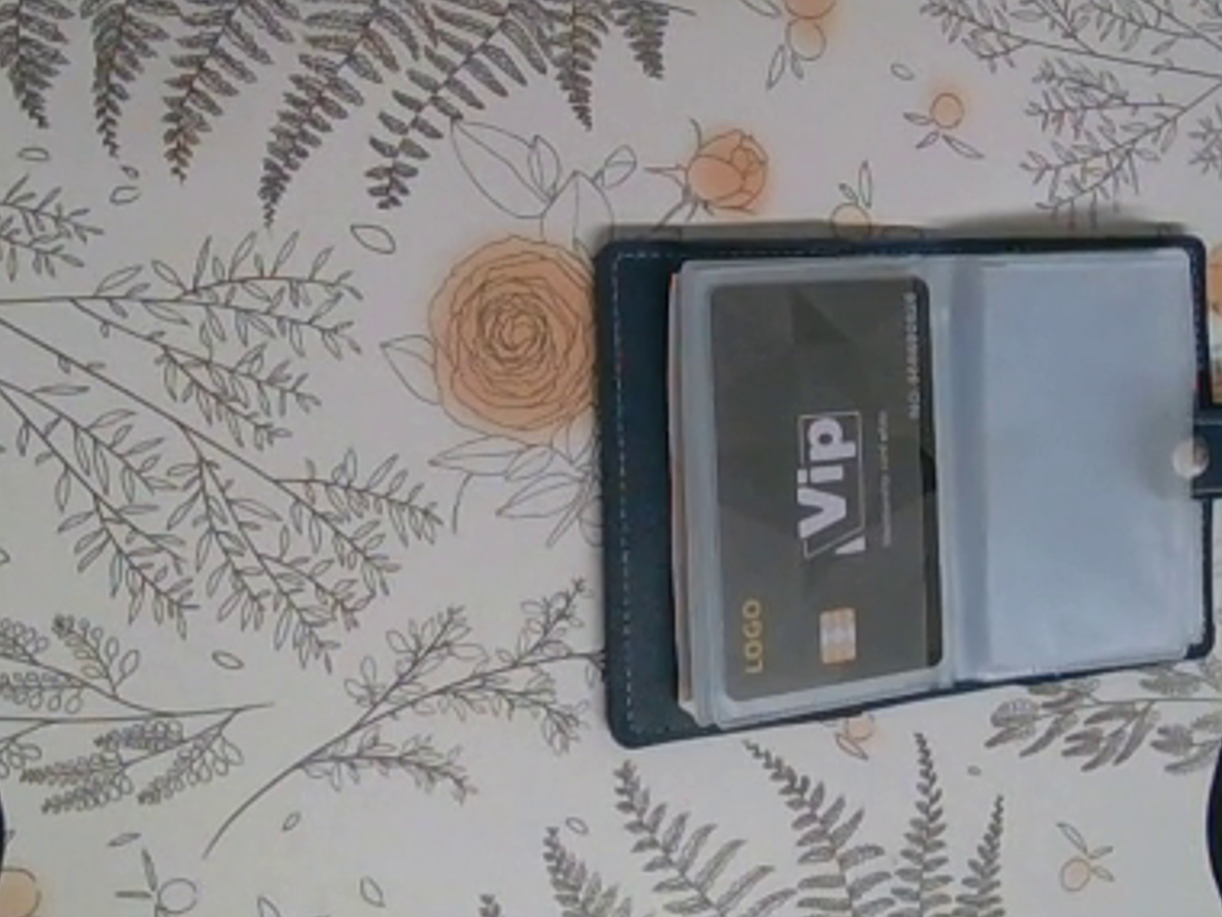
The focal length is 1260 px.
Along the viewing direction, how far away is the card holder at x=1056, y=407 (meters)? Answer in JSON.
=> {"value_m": 0.28}
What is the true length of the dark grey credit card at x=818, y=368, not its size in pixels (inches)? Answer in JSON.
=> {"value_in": 3}
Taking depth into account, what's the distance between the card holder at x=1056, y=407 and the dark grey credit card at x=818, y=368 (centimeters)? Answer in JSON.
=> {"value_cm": 6}
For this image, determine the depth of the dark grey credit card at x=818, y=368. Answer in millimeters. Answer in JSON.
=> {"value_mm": 264}
